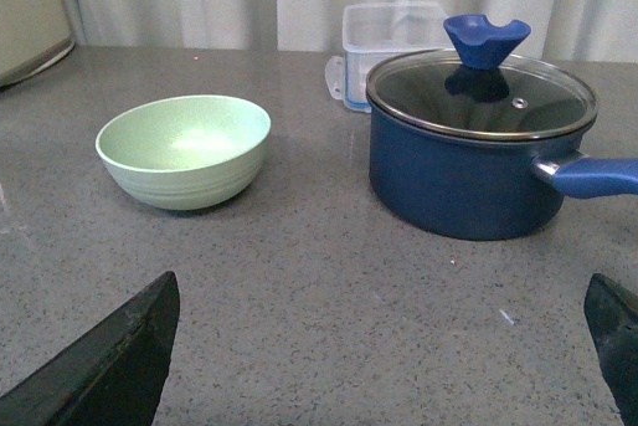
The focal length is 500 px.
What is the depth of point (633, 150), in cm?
48.8
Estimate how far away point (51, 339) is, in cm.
28.4
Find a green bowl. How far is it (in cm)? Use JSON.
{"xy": [184, 152], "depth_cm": 44.7}
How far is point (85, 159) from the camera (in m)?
0.47
